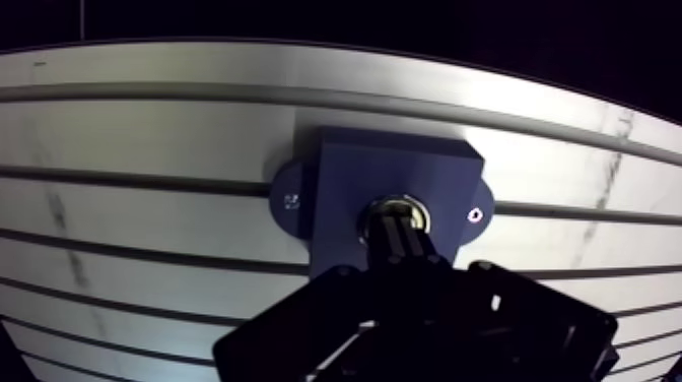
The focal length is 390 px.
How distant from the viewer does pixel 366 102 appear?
182mm

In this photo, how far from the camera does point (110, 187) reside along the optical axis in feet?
0.64

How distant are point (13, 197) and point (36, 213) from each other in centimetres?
2.1

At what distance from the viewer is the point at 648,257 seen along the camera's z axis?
235mm

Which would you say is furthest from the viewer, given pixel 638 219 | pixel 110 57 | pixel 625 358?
pixel 625 358

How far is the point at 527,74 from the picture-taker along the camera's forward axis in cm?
17.7

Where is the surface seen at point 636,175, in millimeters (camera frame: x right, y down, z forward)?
(208, -13, 199)

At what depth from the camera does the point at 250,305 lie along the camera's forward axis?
9.31 inches

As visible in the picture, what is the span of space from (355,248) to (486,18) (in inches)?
5.14

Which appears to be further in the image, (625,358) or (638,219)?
(625,358)

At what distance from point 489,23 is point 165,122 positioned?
0.17 metres

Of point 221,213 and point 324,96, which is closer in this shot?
point 324,96

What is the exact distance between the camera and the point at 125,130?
7.09 inches

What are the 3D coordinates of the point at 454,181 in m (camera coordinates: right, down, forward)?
(0.058, -0.006, 0.172)

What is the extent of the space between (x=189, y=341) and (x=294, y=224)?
0.14 metres

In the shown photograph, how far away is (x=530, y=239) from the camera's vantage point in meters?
0.22

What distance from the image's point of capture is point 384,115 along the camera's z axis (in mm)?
182

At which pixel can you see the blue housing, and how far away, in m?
[340,183], 0.170 m
